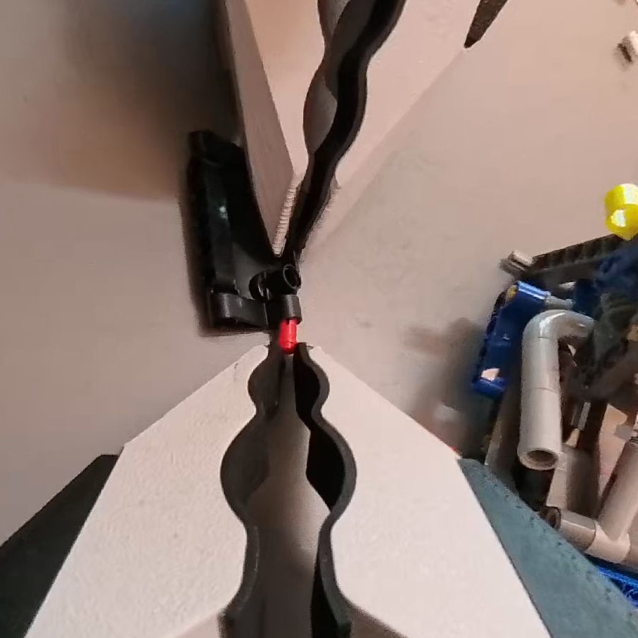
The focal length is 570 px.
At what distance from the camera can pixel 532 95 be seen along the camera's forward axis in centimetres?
23.1

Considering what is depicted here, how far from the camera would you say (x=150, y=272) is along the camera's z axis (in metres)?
0.154

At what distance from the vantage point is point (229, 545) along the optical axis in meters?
0.074

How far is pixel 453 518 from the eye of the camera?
0.080 metres

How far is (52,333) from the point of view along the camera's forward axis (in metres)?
0.139

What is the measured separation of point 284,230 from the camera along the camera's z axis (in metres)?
0.157

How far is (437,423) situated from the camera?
163 millimetres

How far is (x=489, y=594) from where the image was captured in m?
0.069

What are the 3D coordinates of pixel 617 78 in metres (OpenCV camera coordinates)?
(0.118, -0.091, 0.251)

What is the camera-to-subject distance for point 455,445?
0.162 metres
